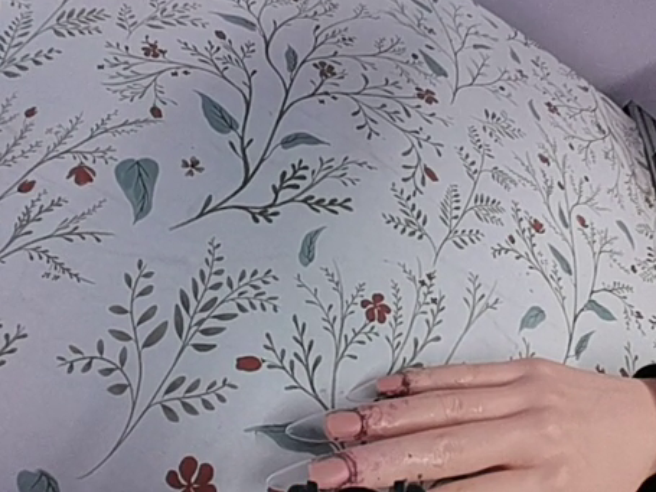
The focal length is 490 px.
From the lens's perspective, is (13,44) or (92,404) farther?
(13,44)

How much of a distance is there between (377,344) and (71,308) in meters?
0.12

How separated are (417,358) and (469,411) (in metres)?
0.04

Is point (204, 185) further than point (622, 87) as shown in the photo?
No

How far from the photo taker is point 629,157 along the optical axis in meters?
0.43

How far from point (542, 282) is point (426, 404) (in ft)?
0.45

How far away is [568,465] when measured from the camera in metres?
0.16

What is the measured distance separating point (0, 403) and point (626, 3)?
67.5cm

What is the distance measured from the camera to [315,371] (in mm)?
180

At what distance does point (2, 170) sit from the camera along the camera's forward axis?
17.3 cm

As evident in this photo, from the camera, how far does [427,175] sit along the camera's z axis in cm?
27.1

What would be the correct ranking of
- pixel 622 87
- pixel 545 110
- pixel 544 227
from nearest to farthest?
1. pixel 544 227
2. pixel 545 110
3. pixel 622 87

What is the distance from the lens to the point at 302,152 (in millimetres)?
242

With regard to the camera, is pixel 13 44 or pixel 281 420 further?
pixel 13 44

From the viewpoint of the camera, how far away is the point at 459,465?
0.486 feet

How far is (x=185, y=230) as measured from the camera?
193 millimetres

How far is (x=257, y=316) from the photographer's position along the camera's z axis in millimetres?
184

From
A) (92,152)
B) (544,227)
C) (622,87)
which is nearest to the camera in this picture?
(92,152)

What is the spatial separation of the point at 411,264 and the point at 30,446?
0.579ft

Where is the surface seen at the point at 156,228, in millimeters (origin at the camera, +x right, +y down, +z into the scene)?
(-68, -7, 188)

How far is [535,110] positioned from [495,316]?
0.24 meters

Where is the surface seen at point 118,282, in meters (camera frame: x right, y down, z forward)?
(-0.077, 0.013, 0.169)

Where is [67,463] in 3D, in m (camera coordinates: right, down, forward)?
(-0.082, 0.067, 0.128)
